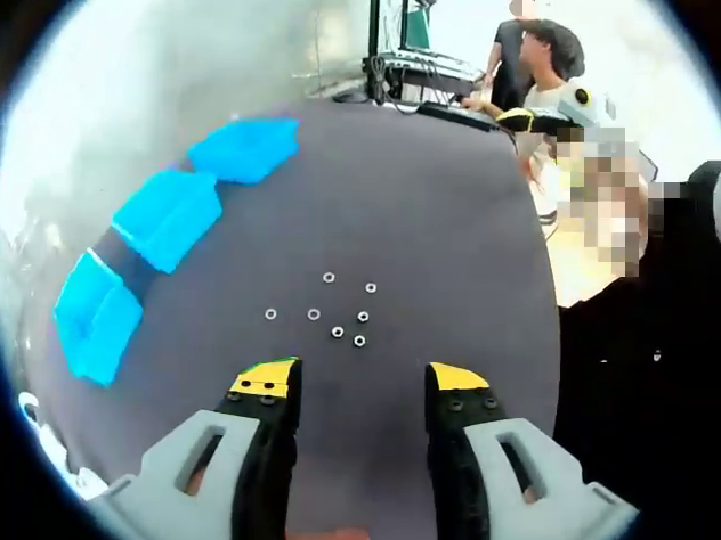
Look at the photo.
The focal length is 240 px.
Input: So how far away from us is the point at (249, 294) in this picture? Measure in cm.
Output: 19.8 cm
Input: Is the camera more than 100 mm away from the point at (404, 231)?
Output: Yes
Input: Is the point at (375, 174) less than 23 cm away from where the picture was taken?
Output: No
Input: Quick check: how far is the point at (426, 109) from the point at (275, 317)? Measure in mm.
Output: 569 mm
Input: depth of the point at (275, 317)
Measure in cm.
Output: 18.6 cm
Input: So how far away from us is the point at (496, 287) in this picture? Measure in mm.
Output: 203 mm
